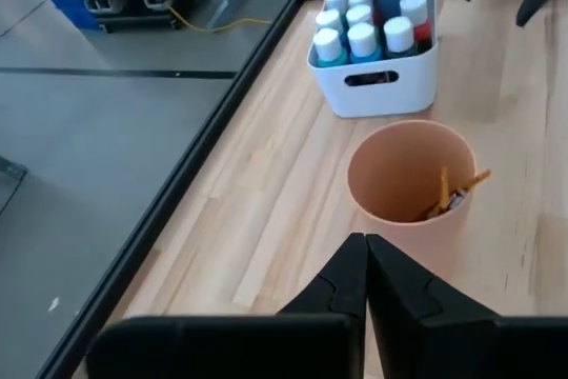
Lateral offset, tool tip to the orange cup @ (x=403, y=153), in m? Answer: About 0.036 m right, I think.
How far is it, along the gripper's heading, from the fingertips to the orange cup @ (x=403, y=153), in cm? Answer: The orange cup @ (x=403, y=153): 13.2 cm.
